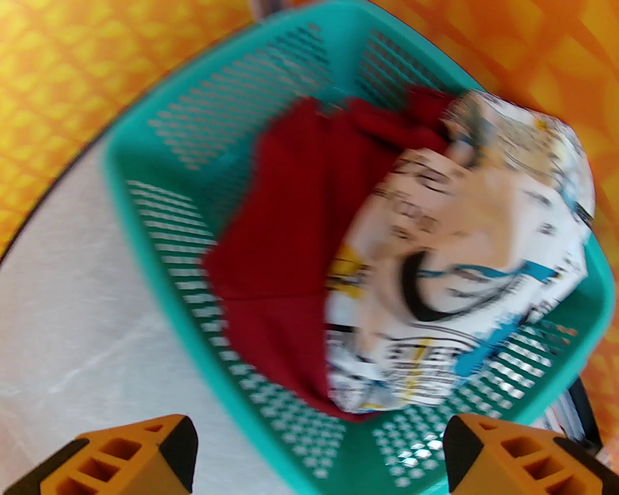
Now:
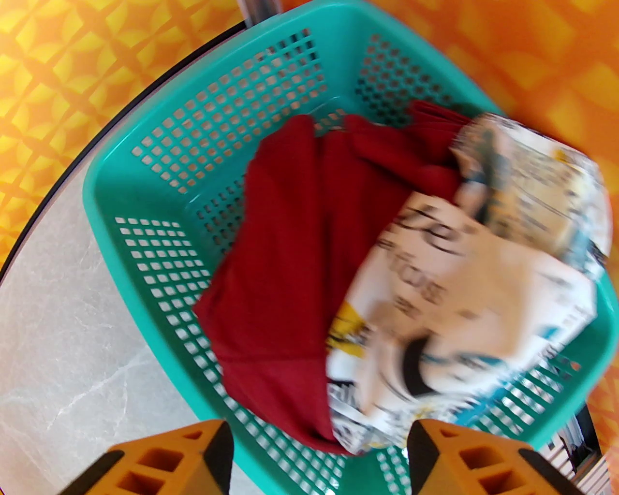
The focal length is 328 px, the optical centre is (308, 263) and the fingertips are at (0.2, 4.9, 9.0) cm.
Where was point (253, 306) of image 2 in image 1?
[258, 251]
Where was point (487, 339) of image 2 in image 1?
[480, 253]
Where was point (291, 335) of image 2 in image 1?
[293, 275]
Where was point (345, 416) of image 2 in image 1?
[343, 368]
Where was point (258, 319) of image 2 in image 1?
[263, 261]
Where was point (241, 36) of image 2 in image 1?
[252, 27]
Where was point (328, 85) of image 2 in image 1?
[330, 76]
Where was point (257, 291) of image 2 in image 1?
[263, 238]
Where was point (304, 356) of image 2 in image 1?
[304, 294]
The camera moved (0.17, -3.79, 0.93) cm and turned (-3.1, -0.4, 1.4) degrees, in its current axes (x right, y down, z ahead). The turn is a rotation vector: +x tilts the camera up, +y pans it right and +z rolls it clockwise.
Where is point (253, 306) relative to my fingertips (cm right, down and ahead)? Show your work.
In image 1: (258, 251)
Lens distortion: small
With the camera's turn undone = (258, 251) rotated by (3.1, 0.4, -1.4) degrees = (260, 234)
Shift in y = 234 - 306 = -72 px
Pixels from centre = 234 - 263 = -29 px
Depth = (focal length × move down - pixels from centre × move ahead) / shift = (328 × (-3.79) - (-29) × 0.93) / (-72) = (-1243.12 - (-26.97)) / (-72) = -1216.15 / (-72) = 16.9 cm
Right of the camera = (x - centre x) × depth / focal length = (253 - 308) × 16.9 / 328 = -2.8 cm
Down from the camera = (y - centre y) × depth / focal length = (306 - 263) × 16.9 / 328 = 2.2 cm
Offset = (right, down, depth) - fingertips = (-2.8, 2.2, 16.9) - (0.2, 4.9, 9.0) = (-3.0, -2.7, 7.9) cm
Would closing now pinch that exact spot? no
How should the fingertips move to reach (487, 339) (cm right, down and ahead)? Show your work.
In image 1: (480, 253)
Lens distortion: too large to triangulate
Depth by eye ≈ 10.3 cm
Right of the camera ≈ 6.5 cm
Down from the camera ≈ 2.8 cm
Offset = (right, down, depth) - fingertips = (6.5, 2.8, 10.3) - (0.2, 4.9, 9.0) = (6.3, -2.1, 1.3) cm
Would closing now pinch that exact spot? no
